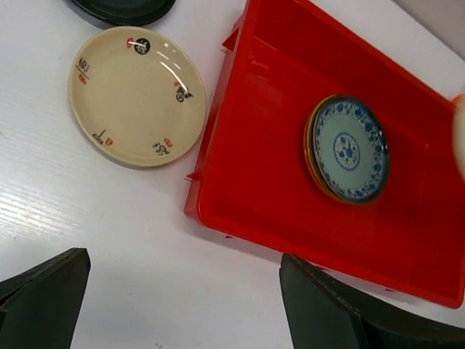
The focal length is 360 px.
Q: Robot, is the blue-grey patterned plate seen at (351, 147) under 200 millimetres from your finger tips? True or false?
A: false
Q: if the hand moves 400 millimetres straight ahead, does it still fall short of the cream plate seen at (136, 88)
True or false?
A: false
Q: Side offset from my fingertips to the cream plate seen at (136, 88)? [millimeters]
A: Approximately 61 millimetres left.
Q: What advance is still needed to bring the fingertips level with the red plastic bin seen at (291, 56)? [millimeters]
A: I'd say 393 millimetres.
